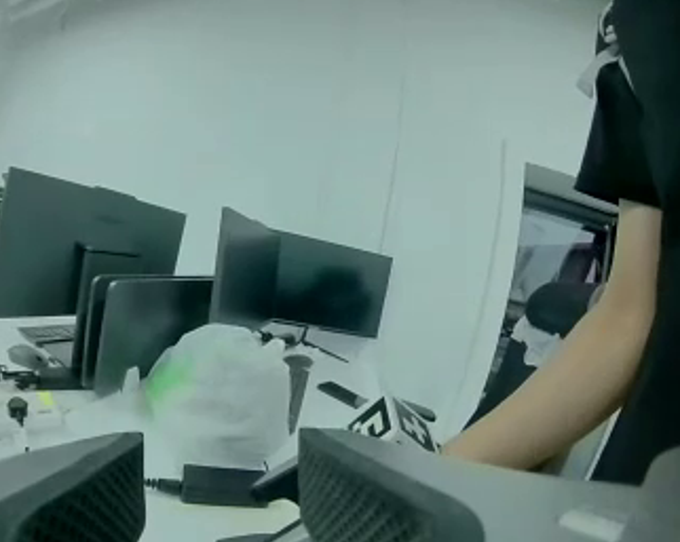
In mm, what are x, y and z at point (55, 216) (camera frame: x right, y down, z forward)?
(-588, -126, 491)

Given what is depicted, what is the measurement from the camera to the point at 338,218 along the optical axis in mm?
1508

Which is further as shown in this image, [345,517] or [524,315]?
[524,315]

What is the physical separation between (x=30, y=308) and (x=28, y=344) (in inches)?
6.70

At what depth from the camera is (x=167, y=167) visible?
5.123ft

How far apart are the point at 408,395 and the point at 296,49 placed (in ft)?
6.056

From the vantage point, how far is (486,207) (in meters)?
1.479

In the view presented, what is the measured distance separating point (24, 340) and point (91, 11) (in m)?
2.885

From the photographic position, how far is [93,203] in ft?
1.882

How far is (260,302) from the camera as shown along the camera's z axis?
0.987 meters

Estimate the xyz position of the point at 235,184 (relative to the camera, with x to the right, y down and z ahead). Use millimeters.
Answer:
(-515, -452, 1537)

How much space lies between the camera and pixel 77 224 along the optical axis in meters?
0.542

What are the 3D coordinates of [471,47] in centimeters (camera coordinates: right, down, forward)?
(75.6, -113.7, 152.4)

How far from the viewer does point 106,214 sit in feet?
2.007

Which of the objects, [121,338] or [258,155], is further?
[258,155]

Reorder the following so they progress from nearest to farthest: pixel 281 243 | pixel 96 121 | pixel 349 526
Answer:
pixel 349 526
pixel 281 243
pixel 96 121

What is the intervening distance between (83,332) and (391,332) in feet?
4.029

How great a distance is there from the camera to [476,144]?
58.93 inches

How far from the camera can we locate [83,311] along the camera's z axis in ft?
1.731

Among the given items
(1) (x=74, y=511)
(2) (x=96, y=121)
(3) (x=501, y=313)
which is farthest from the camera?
(2) (x=96, y=121)

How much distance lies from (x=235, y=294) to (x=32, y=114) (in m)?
2.722

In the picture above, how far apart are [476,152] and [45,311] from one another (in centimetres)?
175.3

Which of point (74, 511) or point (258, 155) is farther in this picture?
point (258, 155)
